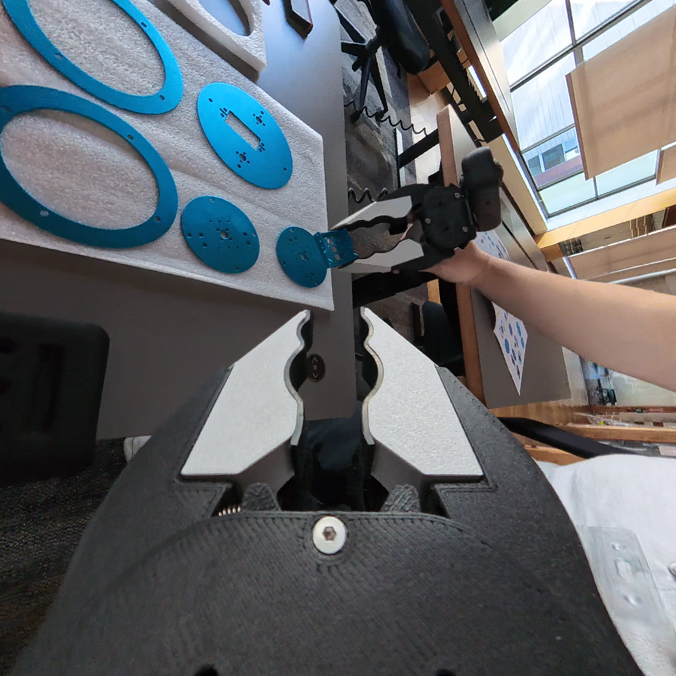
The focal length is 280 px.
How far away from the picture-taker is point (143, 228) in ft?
0.778

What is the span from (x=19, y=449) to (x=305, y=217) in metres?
0.345

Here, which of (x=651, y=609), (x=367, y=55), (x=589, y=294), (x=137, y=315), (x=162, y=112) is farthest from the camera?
(x=367, y=55)

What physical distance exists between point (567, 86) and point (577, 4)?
34.10 inches

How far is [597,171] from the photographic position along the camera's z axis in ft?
15.116

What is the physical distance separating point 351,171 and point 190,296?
1.766 m

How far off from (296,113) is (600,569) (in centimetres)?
57.3

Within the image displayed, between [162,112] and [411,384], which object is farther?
[162,112]

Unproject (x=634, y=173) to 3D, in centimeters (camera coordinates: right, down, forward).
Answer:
(522.0, -289.6, 499.1)

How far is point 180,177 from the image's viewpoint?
26.9 centimetres

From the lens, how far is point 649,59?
3.097m

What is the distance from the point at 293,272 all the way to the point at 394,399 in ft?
0.957

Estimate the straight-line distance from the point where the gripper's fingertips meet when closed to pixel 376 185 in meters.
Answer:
2.056

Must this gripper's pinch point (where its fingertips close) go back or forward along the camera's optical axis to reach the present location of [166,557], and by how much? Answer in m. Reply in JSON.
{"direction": "back", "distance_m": 0.105}

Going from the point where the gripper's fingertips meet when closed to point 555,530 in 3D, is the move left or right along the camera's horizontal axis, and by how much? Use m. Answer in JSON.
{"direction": "right", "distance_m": 0.042}

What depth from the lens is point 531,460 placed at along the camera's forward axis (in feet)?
0.217

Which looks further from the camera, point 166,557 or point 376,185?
point 376,185

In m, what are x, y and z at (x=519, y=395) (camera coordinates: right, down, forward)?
(0.479, 0.151, 0.750)

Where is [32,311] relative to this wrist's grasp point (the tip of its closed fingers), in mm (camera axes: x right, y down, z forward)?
(-200, -3, 34)

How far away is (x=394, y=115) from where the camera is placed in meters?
2.283

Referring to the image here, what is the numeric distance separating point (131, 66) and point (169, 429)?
0.353m

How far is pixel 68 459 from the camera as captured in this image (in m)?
0.177

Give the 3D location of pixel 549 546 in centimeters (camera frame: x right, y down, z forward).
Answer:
(3.9, 3.8, 5.2)

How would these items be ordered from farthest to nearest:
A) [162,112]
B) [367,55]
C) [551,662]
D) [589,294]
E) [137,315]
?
[367,55], [589,294], [162,112], [137,315], [551,662]

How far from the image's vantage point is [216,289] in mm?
278

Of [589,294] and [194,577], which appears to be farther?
[589,294]

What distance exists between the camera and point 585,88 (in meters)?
3.382
